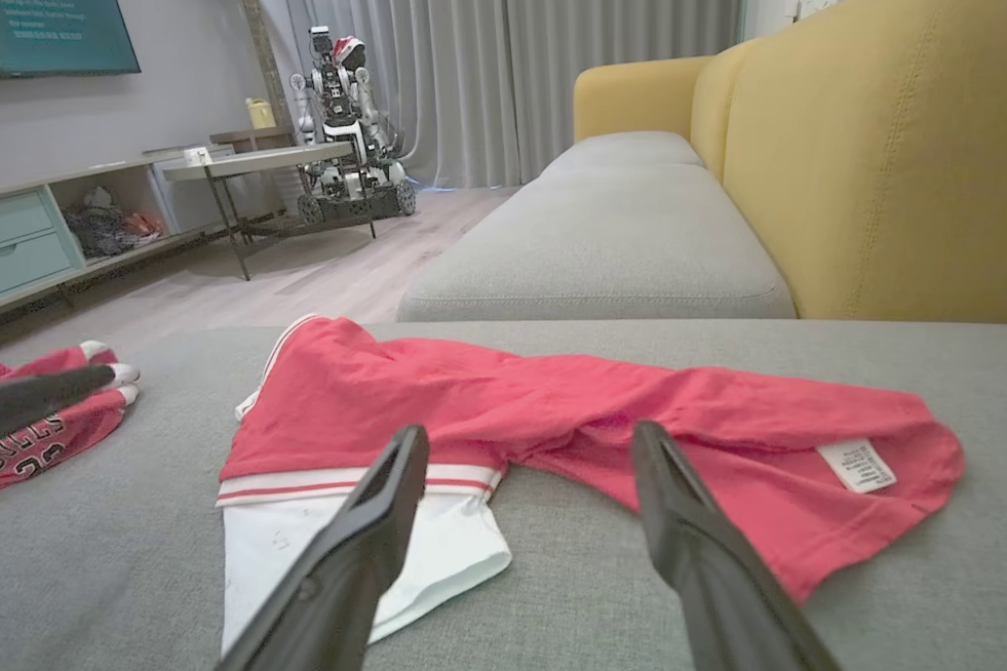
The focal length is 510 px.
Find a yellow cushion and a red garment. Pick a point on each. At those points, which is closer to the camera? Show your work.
Yellow cushion: at (952, 139), depth ≈ 45.7 cm
Red garment: at (541, 410), depth ≈ 27.2 cm
Depths: 27.2 < 45.7
Closer: red garment
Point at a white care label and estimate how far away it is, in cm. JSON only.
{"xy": [851, 457], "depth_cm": 25.0}
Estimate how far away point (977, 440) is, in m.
0.274
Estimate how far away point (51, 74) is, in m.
2.022
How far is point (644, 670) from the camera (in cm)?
19.3
